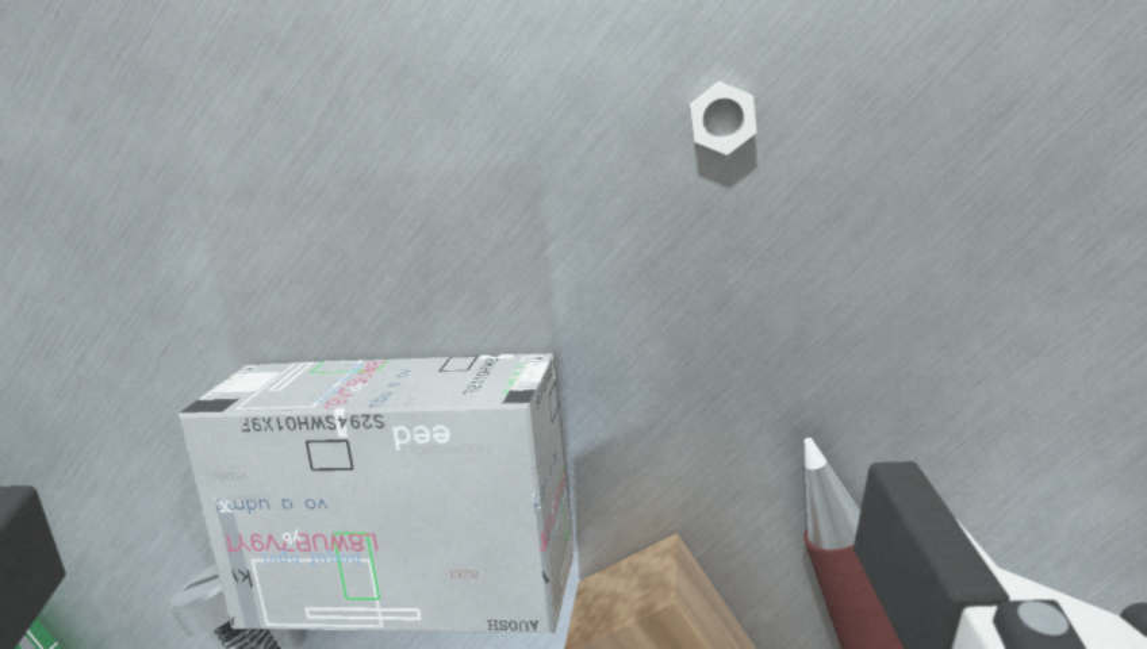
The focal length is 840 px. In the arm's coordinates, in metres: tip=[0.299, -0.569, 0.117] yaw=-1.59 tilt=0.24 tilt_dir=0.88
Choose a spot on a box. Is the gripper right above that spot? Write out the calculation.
Box: pixel (386, 494)
Spot straight below the gripper: (563, 317)
Error right in the image ≈ -0.034 m
Error up in the image ≈ -0.033 m
Image right, in the arm's axes = (cos(yaw), sin(yaw)) = (cos(-1.59), sin(-1.59)) = (-0.019, -1.000)
Image up, in the arm's axes = (-sin(yaw), cos(yaw)) = (1.000, -0.019)
Move = error right · image right + error up · image up = -0.034 · (-0.019, -1.000) + (-0.033) · (1.000, -0.019) = (-0.032, 0.035) m
Goal = tip + move = (0.299, -0.569) + (-0.032, 0.035) = (0.267, -0.534) m
Length of the move = √((-0.032)² + 0.035²) = 0.047 m
Lined up (within 0.02 m)? 0.047 ≥ 0.02, so no
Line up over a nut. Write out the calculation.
Nut: pixel (743, 130)
Spot straight below the gripper: (563, 317)
Error right in the image ≈ 0.039 m
Error up in the image ≈ 0.045 m
Image right, in the arm's axes = (cos(yaw), sin(yaw)) = (cos(-1.59), sin(-1.59)) = (-0.019, -1.000)
Image up, in the arm's axes = (-sin(yaw), cos(yaw)) = (1.000, -0.019)
Move = error right · image right + error up · image up = 0.039 · (-0.019, -1.000) + 0.045 · (1.000, -0.019) = (0.044, -0.040) m
Goal = tip + move = (0.299, -0.569) + (0.044, -0.040) = (0.343, -0.609) m
Length of the move = √(0.044² + (-0.040)²) = 0.059 m
Lined up before the move (within 0.02 m)? 0.059 ≥ 0.02, so no
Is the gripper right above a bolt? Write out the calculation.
Bolt: pixel (210, 613)
Spot straight below the gripper: (563, 317)
Error right in the image ≈ -0.089 m
Error up in the image ≈ -0.077 m
Image right, in the arm's axes = (cos(yaw), sin(yaw)) = (cos(-1.59), sin(-1.59)) = (-0.019, -1.000)
Image up, in the arm's axes = (-sin(yaw), cos(yaw)) = (1.000, -0.019)
Move = error right · image right + error up · image up = -0.089 · (-0.019, -1.000) + (-0.077) · (1.000, -0.019) = (-0.075, 0.090) m
Goal = tip + move = (0.299, -0.569) + (-0.075, 0.090) = (0.224, -0.479) m
Length of the move = √((-0.075)² + 0.090²) = 0.117 m
Lined up (within 0.02 m)? 0.117 ≥ 0.02, so no
